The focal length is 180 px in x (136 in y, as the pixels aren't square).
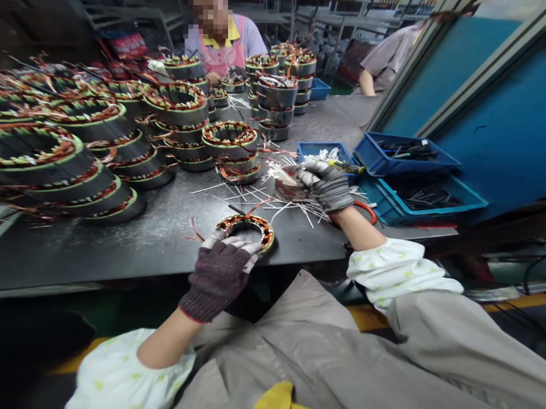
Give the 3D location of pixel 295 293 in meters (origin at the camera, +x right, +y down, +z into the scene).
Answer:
(0.061, 0.321, 0.492)

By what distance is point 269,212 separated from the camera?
1.474 ft

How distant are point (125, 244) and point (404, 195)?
2.199 ft

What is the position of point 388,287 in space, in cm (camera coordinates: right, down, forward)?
(17.8, 17.0, 27.9)

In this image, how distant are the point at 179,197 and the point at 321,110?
0.843 metres

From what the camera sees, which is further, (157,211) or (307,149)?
(307,149)

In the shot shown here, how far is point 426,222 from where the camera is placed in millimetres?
449

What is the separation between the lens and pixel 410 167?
1.286 ft

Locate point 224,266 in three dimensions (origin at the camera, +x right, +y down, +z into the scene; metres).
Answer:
(-0.070, 0.118, 0.257)

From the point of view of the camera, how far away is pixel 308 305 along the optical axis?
459mm

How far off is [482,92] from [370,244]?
487 mm

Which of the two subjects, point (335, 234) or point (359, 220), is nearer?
point (359, 220)

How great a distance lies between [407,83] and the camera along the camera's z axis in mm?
545

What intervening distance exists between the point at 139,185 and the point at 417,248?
625 millimetres

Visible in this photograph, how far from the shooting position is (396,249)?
290 millimetres

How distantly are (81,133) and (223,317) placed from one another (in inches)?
22.35

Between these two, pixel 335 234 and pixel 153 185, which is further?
pixel 153 185

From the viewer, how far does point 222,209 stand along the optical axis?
1.462 ft

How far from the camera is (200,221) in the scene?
1.386ft

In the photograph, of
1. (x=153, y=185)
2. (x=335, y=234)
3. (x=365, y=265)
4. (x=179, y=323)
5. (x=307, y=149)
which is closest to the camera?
(x=179, y=323)

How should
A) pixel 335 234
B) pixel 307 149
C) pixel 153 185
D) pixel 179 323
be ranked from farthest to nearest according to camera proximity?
pixel 307 149, pixel 153 185, pixel 335 234, pixel 179 323

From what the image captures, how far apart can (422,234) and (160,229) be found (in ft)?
1.999

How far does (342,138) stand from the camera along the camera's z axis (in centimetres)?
69.1
